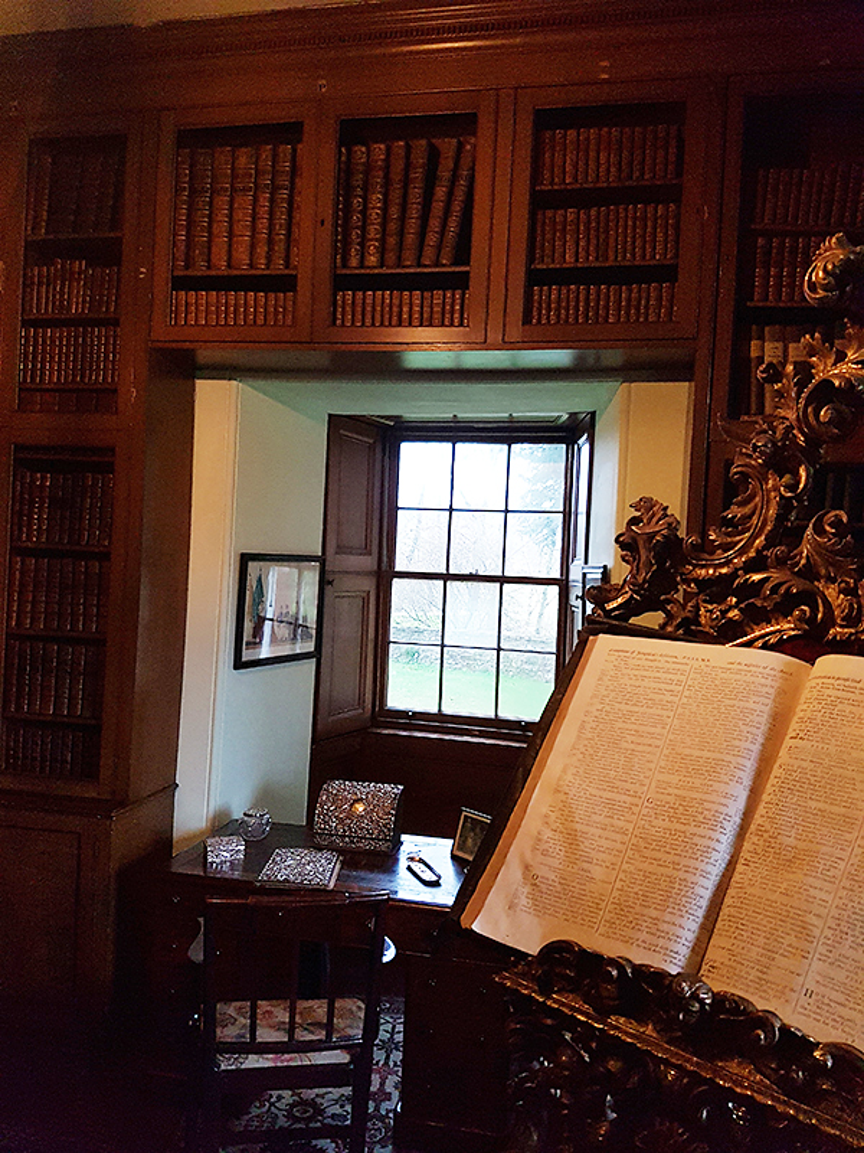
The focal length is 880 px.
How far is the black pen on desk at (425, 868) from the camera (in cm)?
291.0
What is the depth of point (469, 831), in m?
3.014
